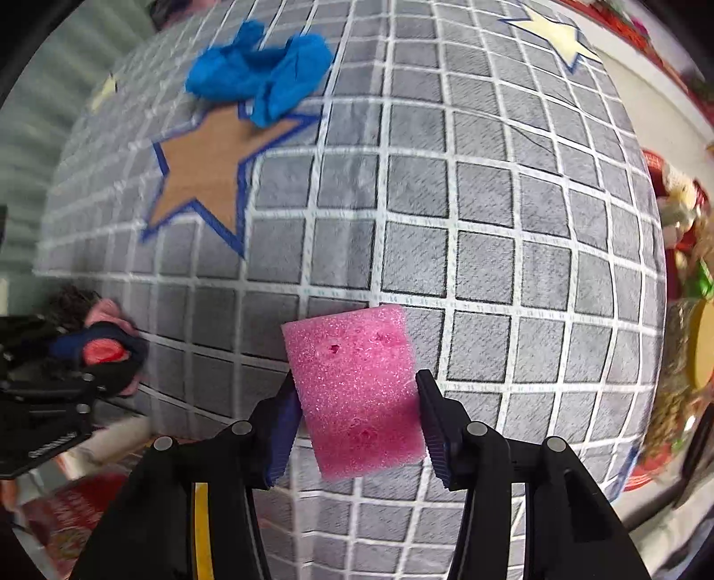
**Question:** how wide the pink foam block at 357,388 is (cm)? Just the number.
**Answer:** 4.6

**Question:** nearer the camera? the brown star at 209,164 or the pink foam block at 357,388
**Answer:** pink foam block

